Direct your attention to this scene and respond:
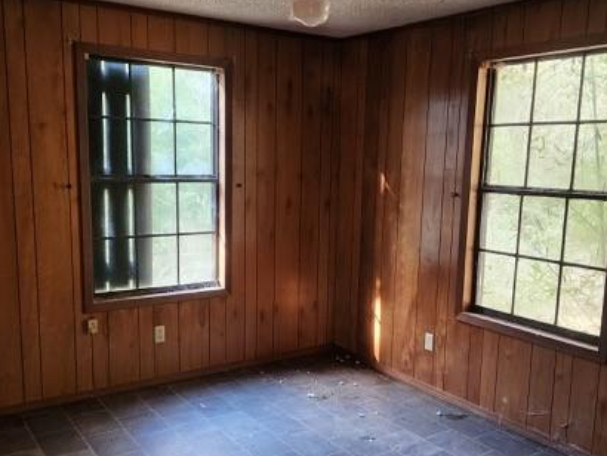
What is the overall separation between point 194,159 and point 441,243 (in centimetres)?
172

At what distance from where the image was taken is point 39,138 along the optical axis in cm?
350

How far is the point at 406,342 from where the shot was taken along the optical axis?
4126 millimetres

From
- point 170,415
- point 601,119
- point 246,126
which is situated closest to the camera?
point 601,119

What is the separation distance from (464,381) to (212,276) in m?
1.84

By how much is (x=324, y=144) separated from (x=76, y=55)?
6.00 feet

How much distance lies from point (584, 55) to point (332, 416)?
2.41 m

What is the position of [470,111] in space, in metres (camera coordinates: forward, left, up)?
(3.59, -0.99, 0.69)

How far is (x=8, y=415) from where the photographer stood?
11.6 ft

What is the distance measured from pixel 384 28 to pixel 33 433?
3301 mm

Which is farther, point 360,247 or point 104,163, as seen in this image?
point 360,247

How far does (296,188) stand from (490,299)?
165 cm

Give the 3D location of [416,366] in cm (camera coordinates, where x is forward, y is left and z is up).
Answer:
(404, -77, -94)

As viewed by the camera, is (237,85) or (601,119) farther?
(237,85)

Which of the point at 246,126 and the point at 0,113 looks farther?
the point at 246,126

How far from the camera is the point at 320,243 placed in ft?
15.3

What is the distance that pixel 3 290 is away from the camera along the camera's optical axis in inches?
137

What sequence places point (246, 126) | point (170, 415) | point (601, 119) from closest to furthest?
point (601, 119) < point (170, 415) < point (246, 126)

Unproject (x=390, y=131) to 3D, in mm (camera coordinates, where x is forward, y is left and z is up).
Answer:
(4178, -597, 664)

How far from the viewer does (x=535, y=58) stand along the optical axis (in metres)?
3.29

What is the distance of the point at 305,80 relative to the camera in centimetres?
445

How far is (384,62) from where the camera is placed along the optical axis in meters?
4.21

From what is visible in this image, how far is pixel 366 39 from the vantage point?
4339mm
